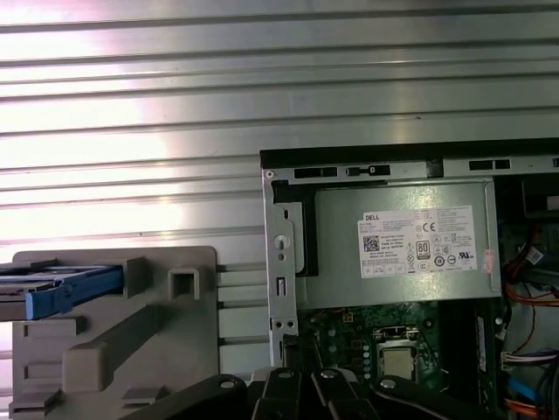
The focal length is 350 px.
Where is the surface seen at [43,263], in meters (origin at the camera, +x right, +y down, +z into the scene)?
(-0.241, 0.050, 0.349)

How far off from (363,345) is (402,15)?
0.37 meters

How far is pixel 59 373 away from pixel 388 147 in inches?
15.21

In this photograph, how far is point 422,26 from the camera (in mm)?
392

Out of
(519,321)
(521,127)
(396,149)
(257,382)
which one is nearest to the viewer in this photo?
(257,382)

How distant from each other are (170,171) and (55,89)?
0.16 metres

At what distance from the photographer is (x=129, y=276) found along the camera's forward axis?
33.7 centimetres

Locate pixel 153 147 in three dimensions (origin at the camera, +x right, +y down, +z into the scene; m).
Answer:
(-0.140, -0.074, 0.381)

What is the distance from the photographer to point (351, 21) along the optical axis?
1.281ft

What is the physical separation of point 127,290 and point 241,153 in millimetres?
183

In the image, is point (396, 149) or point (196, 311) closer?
point (396, 149)

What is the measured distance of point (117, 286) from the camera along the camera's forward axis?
329 mm

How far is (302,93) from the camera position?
1.270 ft

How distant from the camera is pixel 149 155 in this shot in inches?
14.99

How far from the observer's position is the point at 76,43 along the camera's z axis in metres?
0.38

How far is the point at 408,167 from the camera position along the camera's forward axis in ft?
0.71

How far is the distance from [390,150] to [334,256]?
75 mm

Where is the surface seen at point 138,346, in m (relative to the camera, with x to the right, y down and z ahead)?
(-0.129, 0.120, 0.314)

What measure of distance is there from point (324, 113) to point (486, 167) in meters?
0.20

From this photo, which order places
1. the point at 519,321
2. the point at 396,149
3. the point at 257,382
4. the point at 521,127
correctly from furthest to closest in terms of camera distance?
the point at 521,127 > the point at 519,321 > the point at 396,149 > the point at 257,382

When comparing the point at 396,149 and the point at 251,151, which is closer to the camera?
the point at 396,149

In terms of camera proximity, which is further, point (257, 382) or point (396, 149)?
point (396, 149)

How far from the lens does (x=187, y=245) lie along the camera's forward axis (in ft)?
1.24
